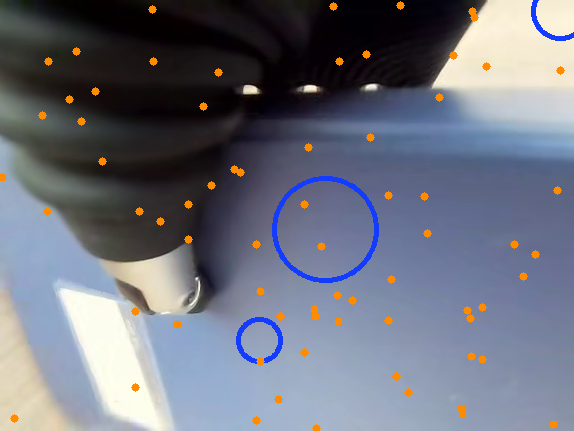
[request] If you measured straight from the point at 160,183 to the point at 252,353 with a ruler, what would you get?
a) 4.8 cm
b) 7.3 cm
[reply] b
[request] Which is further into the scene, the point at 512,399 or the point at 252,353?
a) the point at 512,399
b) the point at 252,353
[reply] b
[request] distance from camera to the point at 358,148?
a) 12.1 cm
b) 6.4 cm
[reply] b
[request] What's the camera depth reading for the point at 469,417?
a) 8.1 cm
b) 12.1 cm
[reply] a
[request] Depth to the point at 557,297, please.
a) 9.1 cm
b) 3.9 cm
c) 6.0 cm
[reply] c
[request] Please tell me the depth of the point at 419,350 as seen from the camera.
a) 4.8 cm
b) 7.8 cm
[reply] b
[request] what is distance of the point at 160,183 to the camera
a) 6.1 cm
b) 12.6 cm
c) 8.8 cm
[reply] a
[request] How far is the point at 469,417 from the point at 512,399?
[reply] 1.4 cm.
